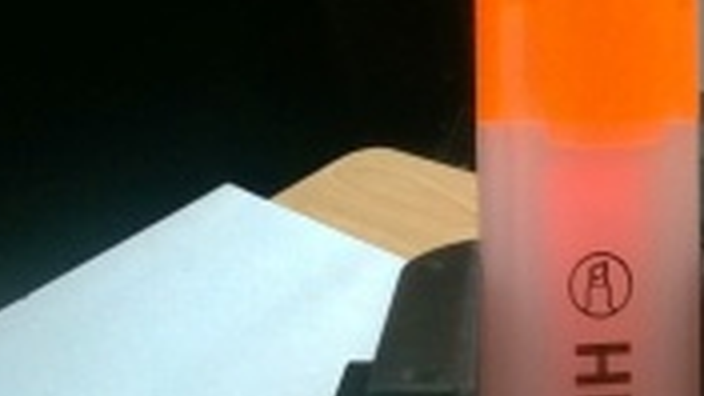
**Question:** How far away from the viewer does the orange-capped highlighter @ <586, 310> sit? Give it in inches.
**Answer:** The distance from the camera to the orange-capped highlighter @ <586, 310> is 3.5 inches.

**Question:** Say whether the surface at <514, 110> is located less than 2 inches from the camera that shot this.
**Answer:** Nope

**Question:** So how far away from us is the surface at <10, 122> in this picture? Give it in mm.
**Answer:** The surface at <10, 122> is at a depth of 1109 millimeters.

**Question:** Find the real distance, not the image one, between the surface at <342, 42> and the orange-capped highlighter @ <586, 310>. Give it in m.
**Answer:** The surface at <342, 42> and the orange-capped highlighter @ <586, 310> sit about 1.327 meters from each other.

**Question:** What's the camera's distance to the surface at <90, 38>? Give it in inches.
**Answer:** From the lens, the surface at <90, 38> is about 45.3 inches away.

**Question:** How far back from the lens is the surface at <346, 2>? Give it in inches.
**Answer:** The surface at <346, 2> appears at a camera distance of 54.3 inches.

